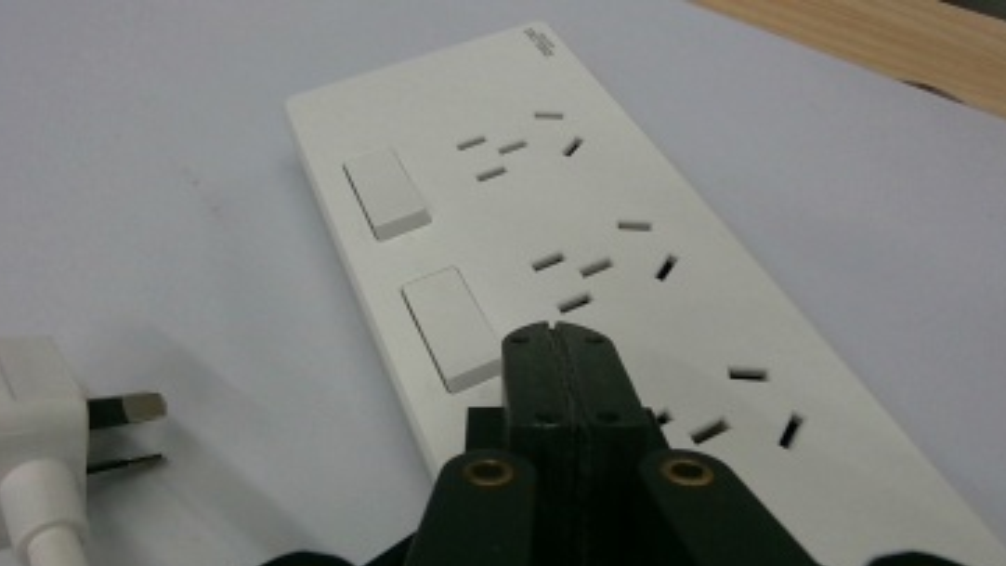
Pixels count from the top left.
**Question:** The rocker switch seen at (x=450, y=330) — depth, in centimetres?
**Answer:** 12.9

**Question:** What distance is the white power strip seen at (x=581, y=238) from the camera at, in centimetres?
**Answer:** 14.1

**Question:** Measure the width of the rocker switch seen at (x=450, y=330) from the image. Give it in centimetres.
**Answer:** 1.4

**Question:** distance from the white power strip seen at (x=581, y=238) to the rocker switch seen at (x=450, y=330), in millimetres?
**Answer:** 38

